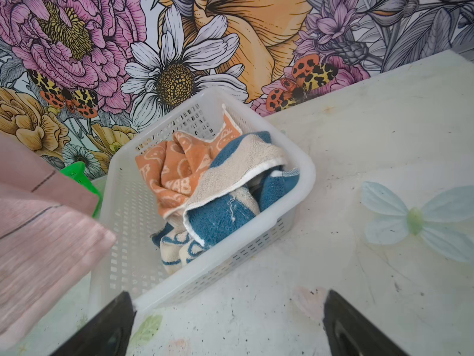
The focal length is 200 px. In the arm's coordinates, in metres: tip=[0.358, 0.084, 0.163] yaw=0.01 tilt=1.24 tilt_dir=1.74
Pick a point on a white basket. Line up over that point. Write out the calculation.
White basket: at (131, 270)
Where the gripper would land: (292, 343)
Error right in the image ≈ -0.177 m
Error up in the image ≈ 0.077 m
Image right, in the arm's axes = (cos(yaw), sin(yaw)) = (cos(0.01), sin(0.01)) = (1.000, 0.010)
Image up, in the arm's axes = (-sin(yaw), cos(yaw)) = (-0.010, 1.000)
Move = error right × image right + error up × image up = -0.177 × (1.000, 0.010) + 0.077 × (-0.010, 1.000) = (-0.178, 0.075) m
Goal = tip + move = (0.358, 0.084) + (-0.178, 0.075) = (0.180, 0.159) m
Distance to move = √((-0.178)² + 0.075²) = 0.193 m
Already lined up (within 0.02 m)? 0.193 ≥ 0.02, so no
